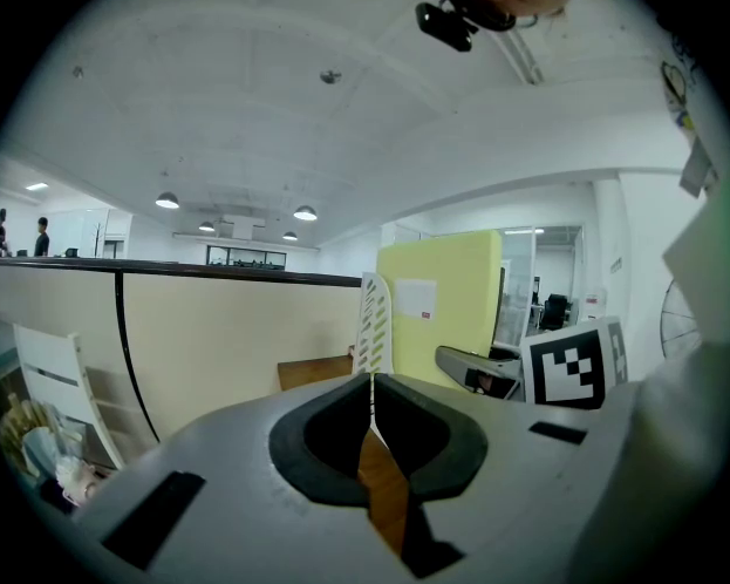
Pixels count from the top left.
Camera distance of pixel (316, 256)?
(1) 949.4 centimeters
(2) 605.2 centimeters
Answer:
(2)
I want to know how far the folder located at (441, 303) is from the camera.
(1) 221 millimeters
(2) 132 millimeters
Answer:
(1)
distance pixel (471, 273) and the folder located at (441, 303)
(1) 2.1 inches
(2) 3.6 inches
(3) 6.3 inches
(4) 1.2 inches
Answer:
(1)
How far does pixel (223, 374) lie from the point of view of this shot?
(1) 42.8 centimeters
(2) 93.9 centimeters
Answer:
(1)
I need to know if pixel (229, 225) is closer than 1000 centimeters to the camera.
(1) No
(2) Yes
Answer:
(2)
